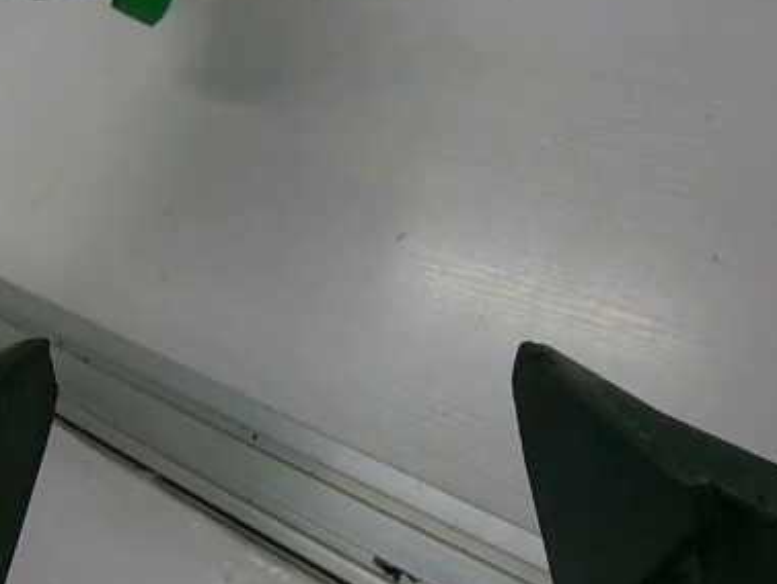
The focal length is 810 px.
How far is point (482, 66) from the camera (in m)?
0.411
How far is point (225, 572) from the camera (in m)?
0.421
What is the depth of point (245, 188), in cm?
47.7
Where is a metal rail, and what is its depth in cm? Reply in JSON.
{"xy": [253, 461], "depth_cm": 44.3}
